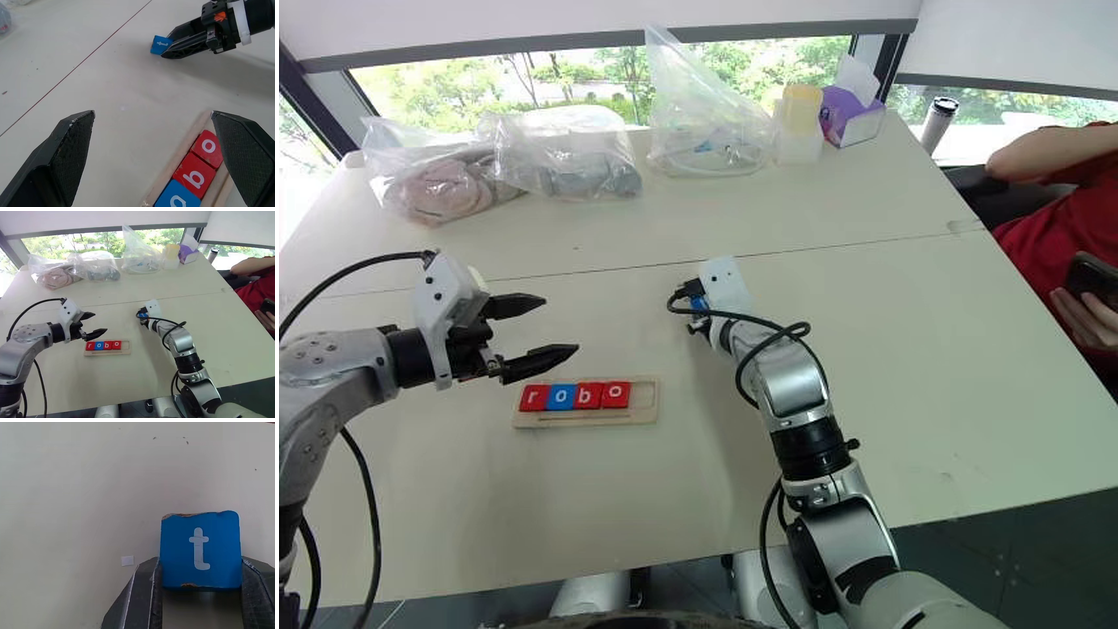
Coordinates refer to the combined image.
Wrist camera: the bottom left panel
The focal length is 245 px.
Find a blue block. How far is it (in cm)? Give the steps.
Location: (200, 550)
Edges: (161, 550), (240, 550)
Apparent size = 240 - 161 = 79 px
Actual size ~ 3.2 cm
Depth = focal length * actual size / apparent size = 245 * 3.2 / 79 = 9.9 cm
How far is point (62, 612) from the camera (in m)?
0.100
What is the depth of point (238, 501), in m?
0.120
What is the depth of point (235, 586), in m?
0.091
